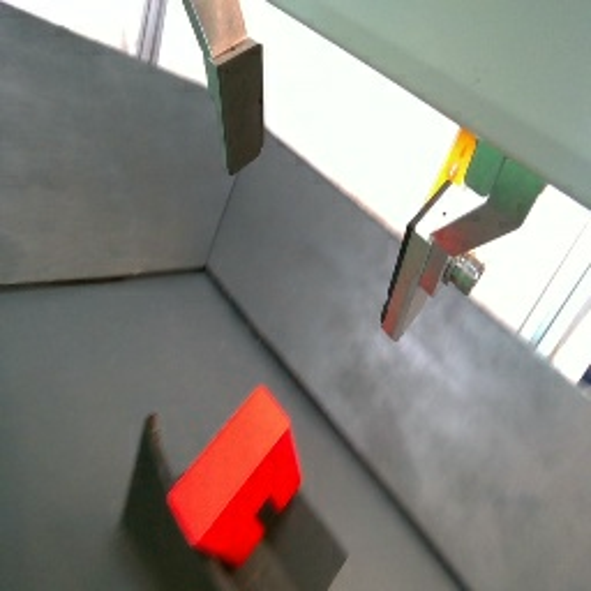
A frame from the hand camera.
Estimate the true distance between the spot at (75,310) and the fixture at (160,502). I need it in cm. 21.5
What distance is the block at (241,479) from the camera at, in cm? 17.9
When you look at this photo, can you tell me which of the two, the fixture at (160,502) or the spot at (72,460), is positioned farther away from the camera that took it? spot at (72,460)
